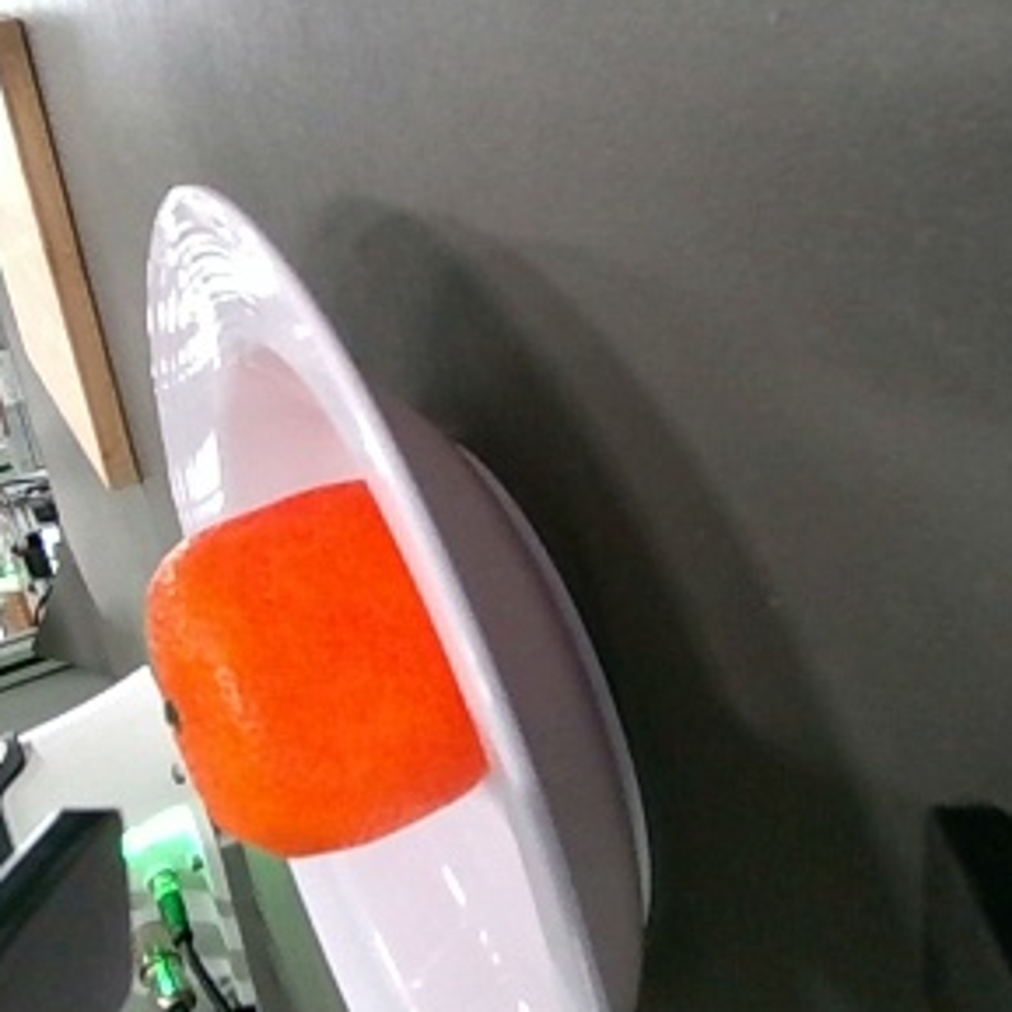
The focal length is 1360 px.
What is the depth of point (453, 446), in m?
0.226
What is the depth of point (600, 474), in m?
0.201
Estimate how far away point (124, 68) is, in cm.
42.8
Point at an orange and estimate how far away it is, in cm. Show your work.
Location: (323, 730)
Opposite edges: (238, 520), (368, 838)
Apparent span = √((368 - 238)² + (838 - 520)²) = 344 px
Real span ≈ 5.5 cm
Distance from the camera = focal length · real span / apparent span = 1360 · 5.5 / 344 = 21.7 cm
